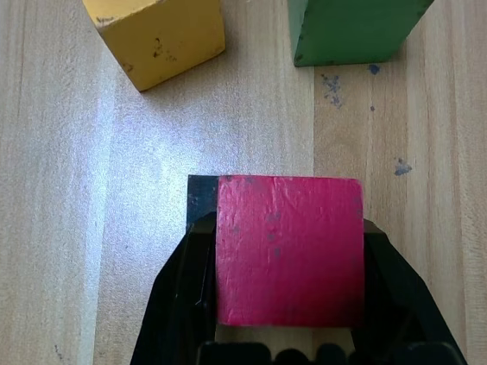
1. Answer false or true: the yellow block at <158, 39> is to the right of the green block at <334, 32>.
false
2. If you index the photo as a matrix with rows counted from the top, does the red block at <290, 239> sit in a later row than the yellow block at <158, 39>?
yes
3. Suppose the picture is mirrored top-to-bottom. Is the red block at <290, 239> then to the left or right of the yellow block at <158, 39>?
right
